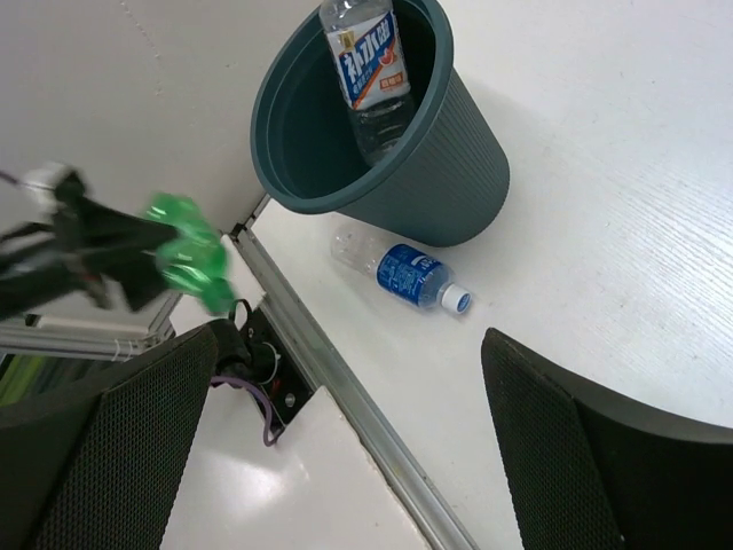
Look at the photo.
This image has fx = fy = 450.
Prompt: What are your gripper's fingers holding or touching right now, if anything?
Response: Nothing; they're open and empty.

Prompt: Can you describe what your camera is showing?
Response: A dark teal bin with a clear bottle in it stands on a white surface, with a blue-labelled bottle lying beside it, while another robot arm at the left holds up a blurry green bottle and two dark gripper fingers frame the bottom of the view.

Prompt: Estimate the distance that separates the blue-label bottle at pixel (407, 275) and the surface at (502, 382). Use a full sentence.
Response: The vector from the blue-label bottle at pixel (407, 275) to the surface at (502, 382) has a length of 42 centimeters.

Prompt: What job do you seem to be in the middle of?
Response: Putting bottles into a bin.

Prompt: How far apart, point to point, are the lifted green bottle at pixel (183, 258) and the bin at pixel (458, 172)? Use a full sentence.
Response: The bin at pixel (458, 172) lies at a distance from the lifted green bottle at pixel (183, 258) of about 27 centimeters.

